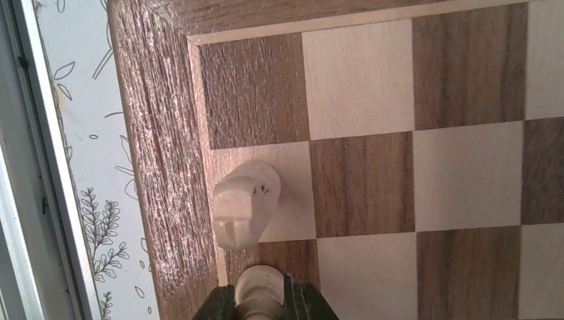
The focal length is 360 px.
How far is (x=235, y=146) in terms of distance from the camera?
10.9 cm

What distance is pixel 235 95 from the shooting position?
0.349 ft

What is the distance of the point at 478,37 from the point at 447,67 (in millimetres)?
11

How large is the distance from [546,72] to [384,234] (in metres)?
0.062

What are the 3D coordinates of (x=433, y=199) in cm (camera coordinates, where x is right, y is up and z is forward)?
(4.5, -1.2, 10.8)

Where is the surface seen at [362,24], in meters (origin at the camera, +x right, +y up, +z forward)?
(0.022, 0.037, 0.102)

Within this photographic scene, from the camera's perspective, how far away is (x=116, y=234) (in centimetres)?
14.0

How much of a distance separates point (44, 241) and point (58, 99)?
2.47 inches

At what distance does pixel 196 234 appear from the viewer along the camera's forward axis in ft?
0.372

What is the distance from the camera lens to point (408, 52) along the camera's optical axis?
103mm

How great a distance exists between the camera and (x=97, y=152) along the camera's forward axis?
0.443 feet

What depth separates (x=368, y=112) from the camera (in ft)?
0.346

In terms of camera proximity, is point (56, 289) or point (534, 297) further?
point (56, 289)

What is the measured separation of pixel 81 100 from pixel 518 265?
0.523 ft

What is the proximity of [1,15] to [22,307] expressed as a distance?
0.122 meters

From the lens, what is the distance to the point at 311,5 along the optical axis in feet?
0.334

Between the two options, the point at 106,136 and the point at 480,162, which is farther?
the point at 106,136

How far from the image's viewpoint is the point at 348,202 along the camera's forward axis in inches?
4.31

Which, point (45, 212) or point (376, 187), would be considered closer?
point (376, 187)

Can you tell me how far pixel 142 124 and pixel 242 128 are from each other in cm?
3.1

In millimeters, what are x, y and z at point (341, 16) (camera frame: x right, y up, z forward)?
(16, 40, 102)
